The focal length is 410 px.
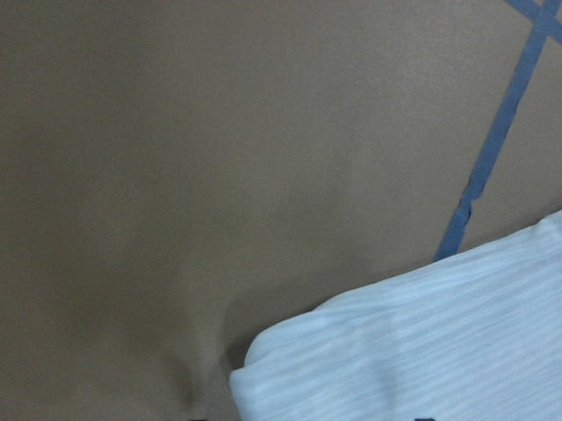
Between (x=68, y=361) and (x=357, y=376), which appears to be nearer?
(x=68, y=361)

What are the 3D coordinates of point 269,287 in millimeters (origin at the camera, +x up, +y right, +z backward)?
(-30, -5, -167)

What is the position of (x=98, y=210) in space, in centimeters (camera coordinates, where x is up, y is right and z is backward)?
(0.1, -6.8, -15.1)

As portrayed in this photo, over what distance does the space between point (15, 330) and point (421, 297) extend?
0.525ft

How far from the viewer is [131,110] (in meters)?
0.15

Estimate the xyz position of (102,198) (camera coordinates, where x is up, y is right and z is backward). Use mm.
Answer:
(5, -66, -152)

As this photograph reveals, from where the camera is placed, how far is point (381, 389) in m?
0.17

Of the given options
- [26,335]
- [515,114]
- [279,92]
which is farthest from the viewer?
[515,114]

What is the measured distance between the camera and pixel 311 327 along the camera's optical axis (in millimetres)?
165

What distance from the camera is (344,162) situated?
176 mm

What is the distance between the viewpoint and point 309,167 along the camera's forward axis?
0.563 ft

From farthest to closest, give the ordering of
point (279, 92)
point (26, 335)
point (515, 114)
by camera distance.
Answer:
point (515, 114)
point (279, 92)
point (26, 335)

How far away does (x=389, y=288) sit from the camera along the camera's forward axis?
176 mm

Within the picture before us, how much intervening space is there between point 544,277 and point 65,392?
21.3 cm

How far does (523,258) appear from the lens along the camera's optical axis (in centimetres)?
19.3

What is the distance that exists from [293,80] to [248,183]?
0.157 ft

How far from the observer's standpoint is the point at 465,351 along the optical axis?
18.6 cm

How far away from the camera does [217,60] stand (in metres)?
0.16

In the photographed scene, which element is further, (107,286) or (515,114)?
(515,114)

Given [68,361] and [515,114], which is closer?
[68,361]

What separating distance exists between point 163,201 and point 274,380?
8.1cm

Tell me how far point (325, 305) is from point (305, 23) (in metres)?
0.12

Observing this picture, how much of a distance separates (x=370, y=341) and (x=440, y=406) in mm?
46
